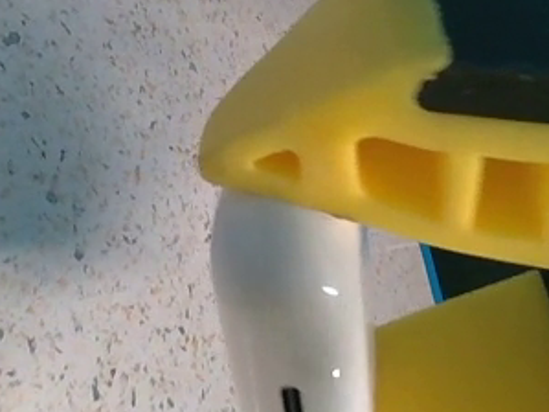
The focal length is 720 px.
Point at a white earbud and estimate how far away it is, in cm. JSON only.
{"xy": [287, 263], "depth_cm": 9.1}
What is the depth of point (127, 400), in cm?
19.8
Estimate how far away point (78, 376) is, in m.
0.18
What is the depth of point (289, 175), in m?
0.09
